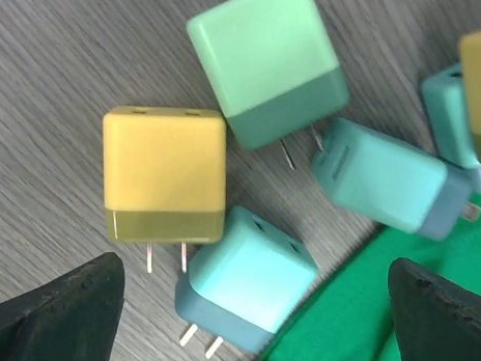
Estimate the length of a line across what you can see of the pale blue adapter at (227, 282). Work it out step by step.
Actual size ~ 4.3 cm
Endpoints: (194, 256), (281, 324)
Apparent size = sqrt((281 - 194)**2 + (324 - 256)**2) = 110 px
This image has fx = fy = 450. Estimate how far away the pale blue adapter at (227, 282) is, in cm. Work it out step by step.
Depth = focal length * actual size / apparent size = 450 * 4.3 / 110 = 17.6 cm
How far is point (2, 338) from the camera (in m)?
0.081
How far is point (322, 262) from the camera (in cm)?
20.0
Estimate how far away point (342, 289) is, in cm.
20.1
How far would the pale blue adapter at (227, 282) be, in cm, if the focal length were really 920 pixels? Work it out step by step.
Depth = focal length * actual size / apparent size = 920 * 4.3 / 110 = 36.0 cm
